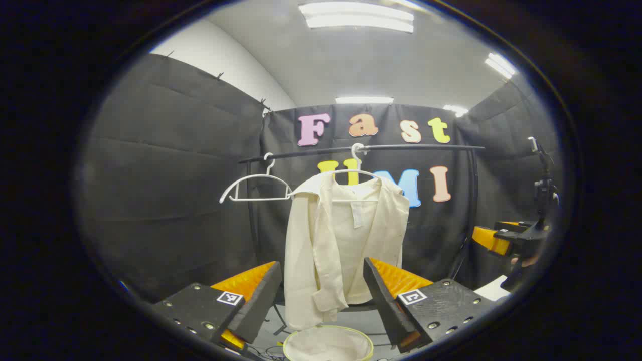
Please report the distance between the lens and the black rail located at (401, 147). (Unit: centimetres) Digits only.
46.5
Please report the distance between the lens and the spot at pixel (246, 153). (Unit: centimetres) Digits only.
114.6
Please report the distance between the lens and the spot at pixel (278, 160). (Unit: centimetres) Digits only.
124.9
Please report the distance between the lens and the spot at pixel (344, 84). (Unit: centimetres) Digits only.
236.6
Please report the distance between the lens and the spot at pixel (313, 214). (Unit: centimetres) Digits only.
40.3
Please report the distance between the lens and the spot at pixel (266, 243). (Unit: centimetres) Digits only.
108.7
